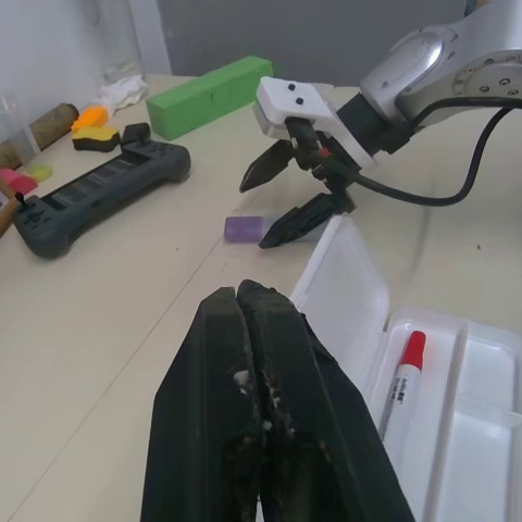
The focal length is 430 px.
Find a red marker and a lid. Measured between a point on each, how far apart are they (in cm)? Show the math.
Red marker: pixel (402, 399), depth ≈ 27.0 cm
Lid: pixel (342, 294), depth ≈ 27.8 cm
Gap in the image plane ≈ 7.6 cm
Depth gap = 27.8 - 27.0 = 0.8 cm
Total distance = sqrt(gap in the image plane^2 + depth gap^2) = sqrt(7.6^2 + 0.8^2) = 7.6 cm
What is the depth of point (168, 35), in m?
0.90
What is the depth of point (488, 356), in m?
0.28
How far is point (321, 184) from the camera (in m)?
0.46
